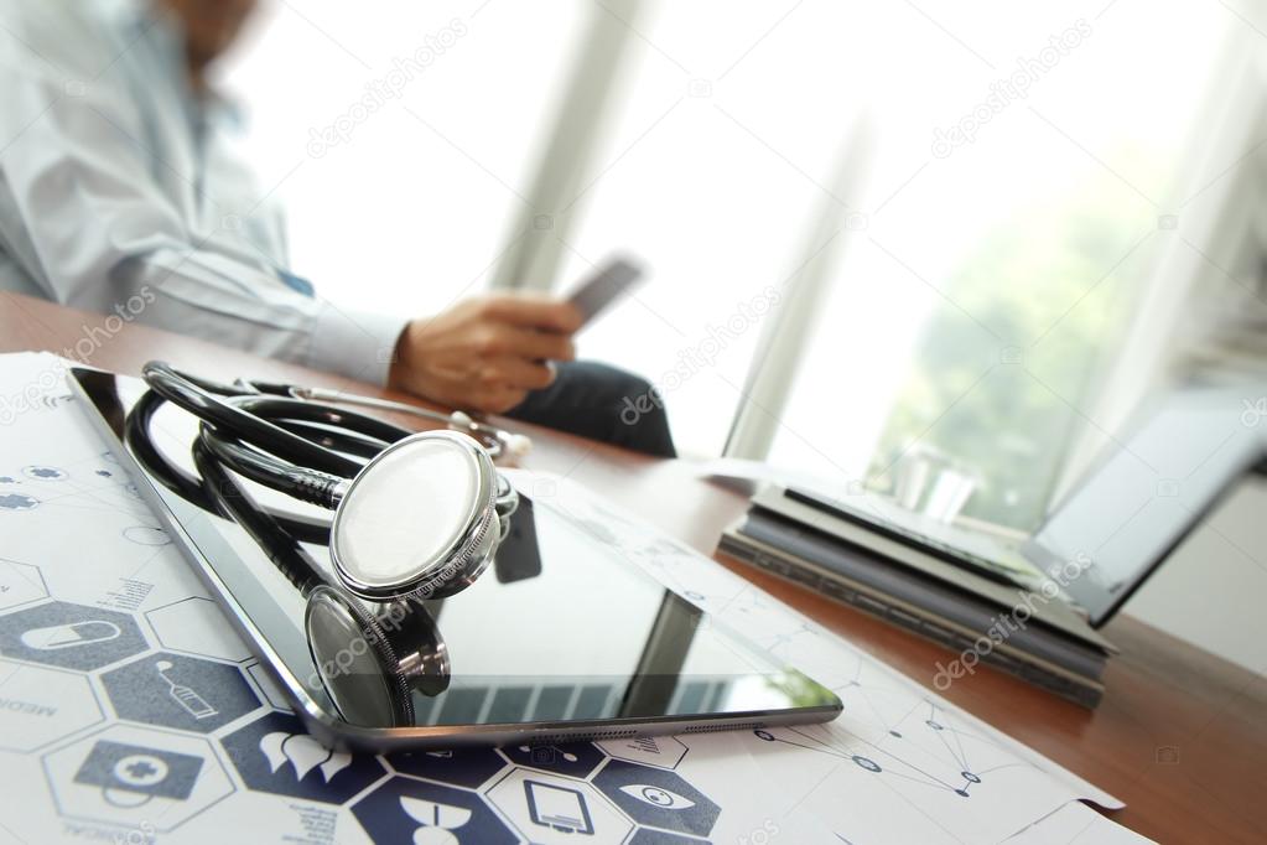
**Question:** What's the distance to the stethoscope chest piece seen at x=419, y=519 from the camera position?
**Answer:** It's 249 mm away.

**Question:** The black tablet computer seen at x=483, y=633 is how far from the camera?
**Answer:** Roughly 240 mm.

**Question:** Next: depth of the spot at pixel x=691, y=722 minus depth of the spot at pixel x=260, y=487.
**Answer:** About -54 mm.

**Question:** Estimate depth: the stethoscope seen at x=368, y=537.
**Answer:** The depth is 244 mm.

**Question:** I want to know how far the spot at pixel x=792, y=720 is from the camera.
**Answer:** The depth is 265 mm.

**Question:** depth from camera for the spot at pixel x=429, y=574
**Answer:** Estimated at 234 mm.

